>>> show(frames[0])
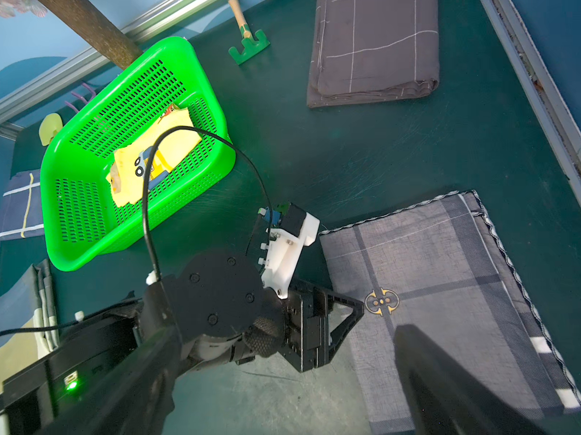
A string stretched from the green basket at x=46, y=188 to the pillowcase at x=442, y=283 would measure 67.2cm.
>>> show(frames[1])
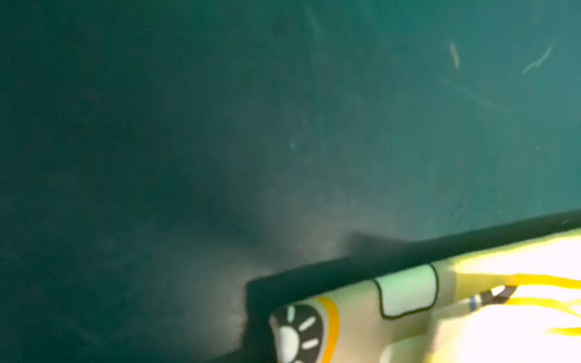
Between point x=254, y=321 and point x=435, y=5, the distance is 7.3cm.
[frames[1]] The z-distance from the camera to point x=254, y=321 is 8.5cm.
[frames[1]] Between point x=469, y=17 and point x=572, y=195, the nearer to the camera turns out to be point x=469, y=17.
